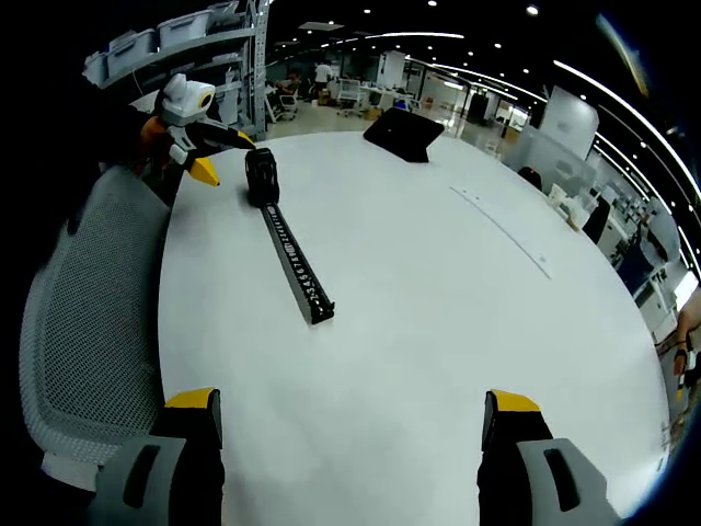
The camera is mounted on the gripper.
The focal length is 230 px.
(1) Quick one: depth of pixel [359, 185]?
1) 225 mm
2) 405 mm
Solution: 2
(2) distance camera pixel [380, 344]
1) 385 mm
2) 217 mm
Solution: 2
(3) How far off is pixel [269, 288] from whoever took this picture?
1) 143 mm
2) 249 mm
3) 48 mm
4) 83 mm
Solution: 2
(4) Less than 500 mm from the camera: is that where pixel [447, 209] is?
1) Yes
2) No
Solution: 1
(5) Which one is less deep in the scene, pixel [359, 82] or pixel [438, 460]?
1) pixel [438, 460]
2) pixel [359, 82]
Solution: 1
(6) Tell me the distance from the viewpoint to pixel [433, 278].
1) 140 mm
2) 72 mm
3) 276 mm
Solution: 3
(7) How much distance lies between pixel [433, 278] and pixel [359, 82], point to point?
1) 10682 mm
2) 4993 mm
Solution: 2
